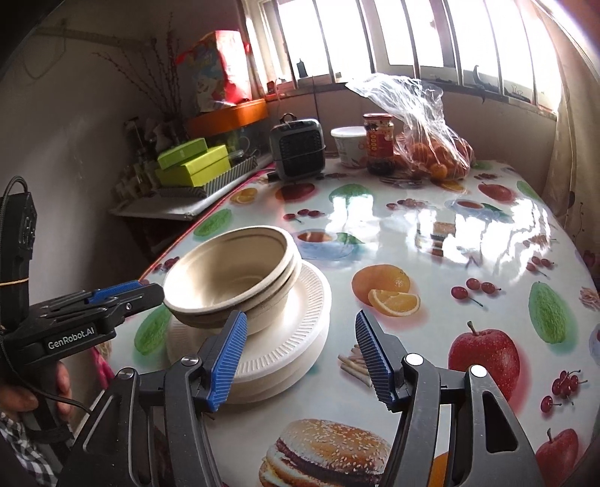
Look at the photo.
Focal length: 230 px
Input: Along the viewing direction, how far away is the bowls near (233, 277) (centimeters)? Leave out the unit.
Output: 24.4
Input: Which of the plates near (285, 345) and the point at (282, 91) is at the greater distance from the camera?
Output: point at (282, 91)
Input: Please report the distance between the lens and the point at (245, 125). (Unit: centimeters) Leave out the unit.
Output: 65.4
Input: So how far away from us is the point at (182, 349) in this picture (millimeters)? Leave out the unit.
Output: 183
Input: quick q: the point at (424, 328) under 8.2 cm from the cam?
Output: no
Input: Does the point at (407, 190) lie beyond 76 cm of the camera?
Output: no
